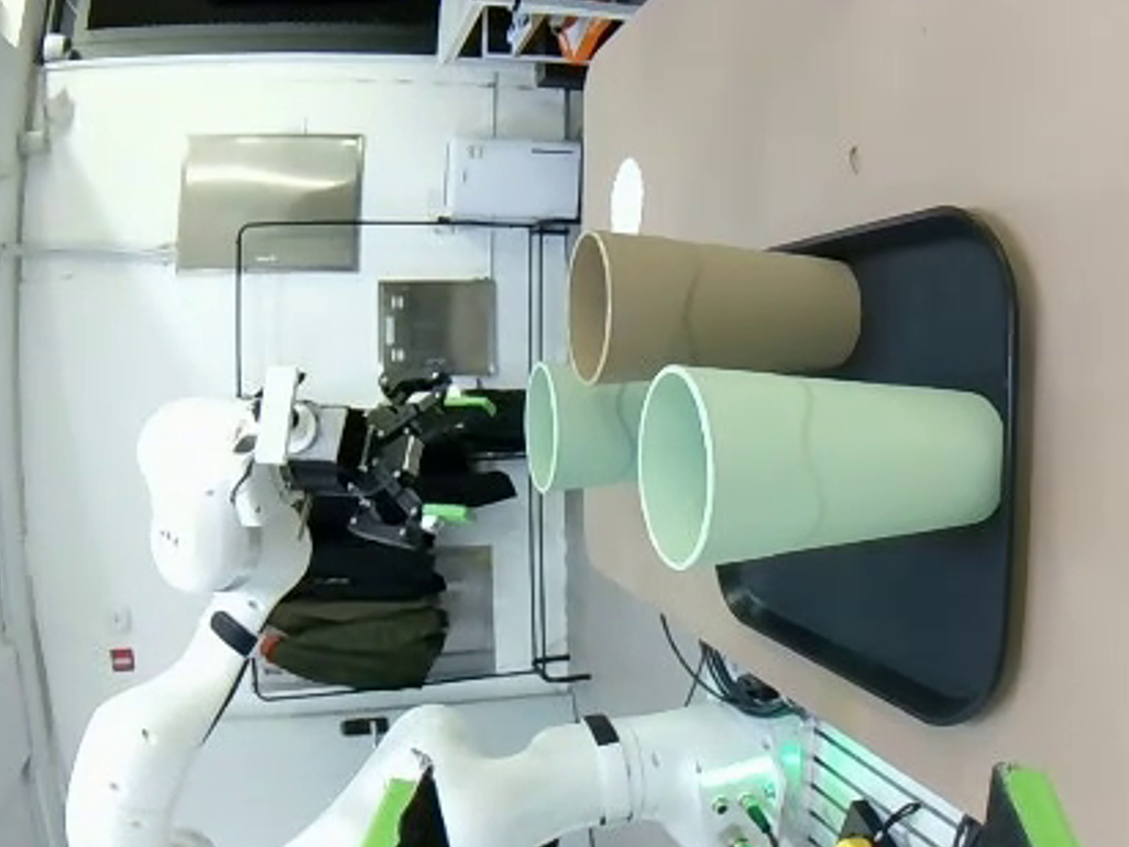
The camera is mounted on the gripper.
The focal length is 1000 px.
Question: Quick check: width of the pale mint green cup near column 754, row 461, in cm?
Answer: Approx. 7cm.

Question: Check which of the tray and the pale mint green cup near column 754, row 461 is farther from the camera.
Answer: The tray.

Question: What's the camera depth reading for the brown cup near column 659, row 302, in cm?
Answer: Approx. 51cm.

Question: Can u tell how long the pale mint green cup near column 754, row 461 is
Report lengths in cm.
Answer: Approx. 17cm.

